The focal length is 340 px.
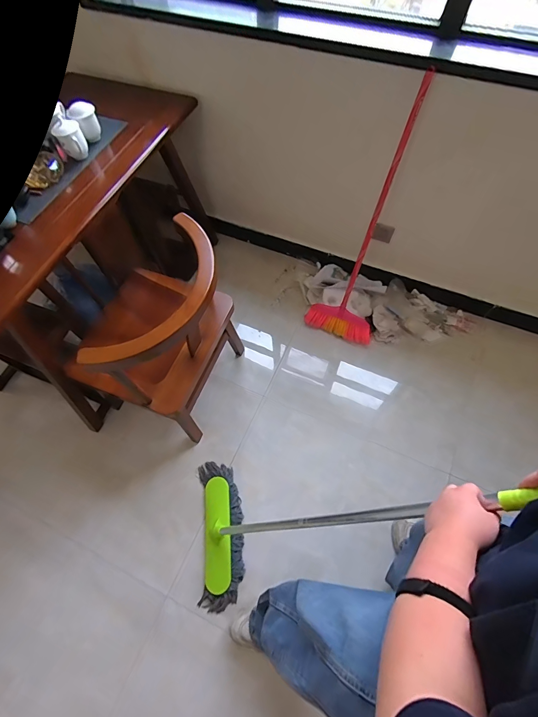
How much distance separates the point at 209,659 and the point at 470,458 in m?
1.110

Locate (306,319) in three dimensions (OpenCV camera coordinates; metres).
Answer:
(0.168, -0.176, 1.517)

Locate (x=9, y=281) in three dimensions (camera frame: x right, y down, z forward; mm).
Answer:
(-770, -230, 994)

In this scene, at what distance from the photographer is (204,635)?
1.089 m

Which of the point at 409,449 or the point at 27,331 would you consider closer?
the point at 27,331

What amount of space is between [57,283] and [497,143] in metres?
1.456

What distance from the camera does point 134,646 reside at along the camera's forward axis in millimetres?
1072

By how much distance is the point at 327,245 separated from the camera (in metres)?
1.575

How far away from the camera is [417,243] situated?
4.514 feet

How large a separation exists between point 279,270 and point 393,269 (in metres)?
0.532

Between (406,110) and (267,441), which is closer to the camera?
(406,110)

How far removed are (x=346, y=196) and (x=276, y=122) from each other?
0.375 m

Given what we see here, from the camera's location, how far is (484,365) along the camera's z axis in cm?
141.4

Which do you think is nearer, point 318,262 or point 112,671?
point 112,671

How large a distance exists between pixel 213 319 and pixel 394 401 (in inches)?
31.43

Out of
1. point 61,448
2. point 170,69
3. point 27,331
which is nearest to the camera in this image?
point 27,331

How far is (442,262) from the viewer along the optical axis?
1.392m

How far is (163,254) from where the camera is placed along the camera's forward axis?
1.477m

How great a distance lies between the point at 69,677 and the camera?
1.006m

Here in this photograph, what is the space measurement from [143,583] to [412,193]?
5.441ft

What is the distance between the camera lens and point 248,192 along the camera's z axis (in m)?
1.532

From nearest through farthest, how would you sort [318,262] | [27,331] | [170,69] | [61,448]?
[27,331] < [170,69] < [61,448] < [318,262]

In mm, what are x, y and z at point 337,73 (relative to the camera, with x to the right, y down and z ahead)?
(205, -850, 998)
